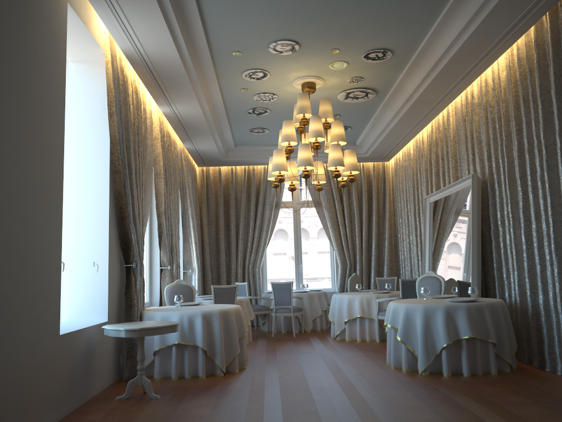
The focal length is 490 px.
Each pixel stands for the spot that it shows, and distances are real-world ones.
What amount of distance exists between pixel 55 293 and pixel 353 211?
30.1 ft

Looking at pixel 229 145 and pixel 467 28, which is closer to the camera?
pixel 467 28

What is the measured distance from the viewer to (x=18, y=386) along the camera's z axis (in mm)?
3782

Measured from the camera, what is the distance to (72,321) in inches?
232

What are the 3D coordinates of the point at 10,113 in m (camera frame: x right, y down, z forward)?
(-2.09, -0.75, 3.78)

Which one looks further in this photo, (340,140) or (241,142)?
(241,142)

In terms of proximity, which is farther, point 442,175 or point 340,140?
point 442,175

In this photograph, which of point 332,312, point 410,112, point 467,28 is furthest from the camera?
point 332,312

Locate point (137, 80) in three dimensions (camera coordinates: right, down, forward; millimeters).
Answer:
(-2150, -1951, 7345)

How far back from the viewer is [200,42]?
6.36 meters

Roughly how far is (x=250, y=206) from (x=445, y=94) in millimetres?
6024

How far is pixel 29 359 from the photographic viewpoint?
397cm

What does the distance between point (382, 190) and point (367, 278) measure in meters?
2.35

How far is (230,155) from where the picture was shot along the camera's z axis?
11909 millimetres

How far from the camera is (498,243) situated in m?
7.13

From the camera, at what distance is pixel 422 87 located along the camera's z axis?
7.73 m

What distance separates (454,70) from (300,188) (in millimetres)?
12772

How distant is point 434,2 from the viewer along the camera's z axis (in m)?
5.69

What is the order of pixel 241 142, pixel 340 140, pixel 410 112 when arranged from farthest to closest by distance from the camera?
pixel 241 142, pixel 410 112, pixel 340 140

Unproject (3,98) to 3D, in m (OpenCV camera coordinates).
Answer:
(-2.09, -0.84, 3.69)

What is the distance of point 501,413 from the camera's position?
4.23 meters

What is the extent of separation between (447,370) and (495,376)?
0.52 meters

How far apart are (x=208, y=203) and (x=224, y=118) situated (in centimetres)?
370
